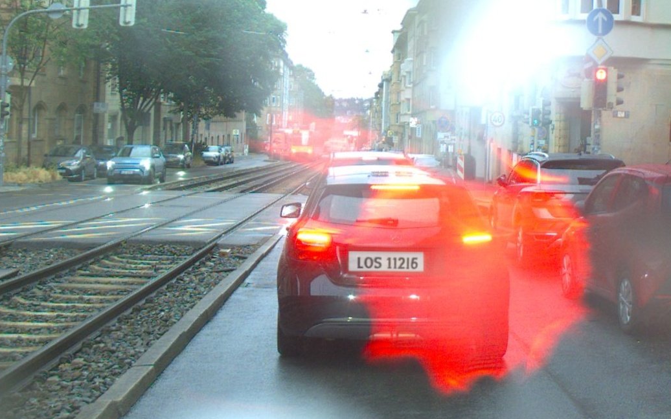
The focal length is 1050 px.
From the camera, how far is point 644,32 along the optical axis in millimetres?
33558

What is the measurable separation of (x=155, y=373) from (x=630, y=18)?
29301mm

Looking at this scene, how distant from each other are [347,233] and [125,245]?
988 cm

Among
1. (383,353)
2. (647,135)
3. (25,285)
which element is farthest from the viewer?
(647,135)

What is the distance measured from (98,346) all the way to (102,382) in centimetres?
177

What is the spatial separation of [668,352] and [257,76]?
232ft

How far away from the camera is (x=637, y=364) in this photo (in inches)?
308

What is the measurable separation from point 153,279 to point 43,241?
3.62m

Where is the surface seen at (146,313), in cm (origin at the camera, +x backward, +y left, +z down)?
(-1046, 186, 97)

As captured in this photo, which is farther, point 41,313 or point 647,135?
point 647,135

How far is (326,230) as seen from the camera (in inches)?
300

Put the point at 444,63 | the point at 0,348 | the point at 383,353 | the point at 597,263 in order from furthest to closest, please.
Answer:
the point at 444,63, the point at 597,263, the point at 0,348, the point at 383,353

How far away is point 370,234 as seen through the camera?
7.57 meters

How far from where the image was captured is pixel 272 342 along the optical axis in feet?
28.4

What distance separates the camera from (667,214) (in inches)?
357

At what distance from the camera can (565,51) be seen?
34029 mm

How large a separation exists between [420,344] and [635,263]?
2187mm

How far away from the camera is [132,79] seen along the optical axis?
58.1 m

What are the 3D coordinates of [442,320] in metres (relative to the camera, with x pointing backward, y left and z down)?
(-7.54, -0.77, 0.76)

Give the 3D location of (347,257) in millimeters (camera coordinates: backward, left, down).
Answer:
(-7614, -88, 332)

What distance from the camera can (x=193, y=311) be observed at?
9.78 metres

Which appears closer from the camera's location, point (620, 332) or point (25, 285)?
point (620, 332)

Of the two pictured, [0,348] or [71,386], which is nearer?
[71,386]
